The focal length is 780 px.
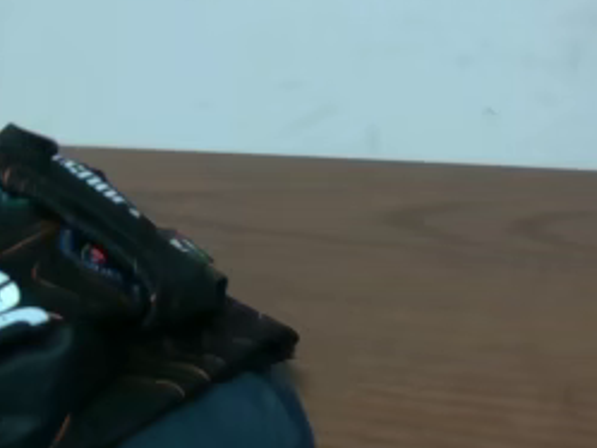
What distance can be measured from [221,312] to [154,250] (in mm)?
42

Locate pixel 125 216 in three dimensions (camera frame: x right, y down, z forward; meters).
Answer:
(-0.070, -0.002, 0.327)

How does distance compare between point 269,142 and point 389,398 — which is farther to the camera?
point 269,142

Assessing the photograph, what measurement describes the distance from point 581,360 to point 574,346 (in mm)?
14

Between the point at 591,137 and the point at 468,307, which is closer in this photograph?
the point at 468,307

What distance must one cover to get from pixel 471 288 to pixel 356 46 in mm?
221

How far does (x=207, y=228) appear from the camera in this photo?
52.4cm

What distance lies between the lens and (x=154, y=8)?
59.4 cm

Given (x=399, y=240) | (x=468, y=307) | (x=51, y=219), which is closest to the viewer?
(x=51, y=219)

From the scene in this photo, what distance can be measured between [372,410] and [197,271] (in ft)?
0.35

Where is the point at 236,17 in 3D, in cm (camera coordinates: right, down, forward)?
(-4.4, -15.0, 58.6)

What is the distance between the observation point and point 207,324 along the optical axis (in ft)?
1.07

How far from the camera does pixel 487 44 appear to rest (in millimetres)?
563

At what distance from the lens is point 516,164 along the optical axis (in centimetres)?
59.8

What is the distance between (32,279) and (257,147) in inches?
14.36

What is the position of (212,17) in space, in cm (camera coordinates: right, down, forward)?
(-6.2, -15.0, 59.0)

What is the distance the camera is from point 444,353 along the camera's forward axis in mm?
395

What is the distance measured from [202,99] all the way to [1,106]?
168 mm

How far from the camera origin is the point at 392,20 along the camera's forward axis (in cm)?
56.7

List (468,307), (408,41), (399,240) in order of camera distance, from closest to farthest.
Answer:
1. (468,307)
2. (399,240)
3. (408,41)

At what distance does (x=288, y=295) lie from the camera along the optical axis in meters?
0.45

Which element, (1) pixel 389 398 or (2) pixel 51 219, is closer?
(2) pixel 51 219

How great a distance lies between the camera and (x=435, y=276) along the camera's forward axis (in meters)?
0.46
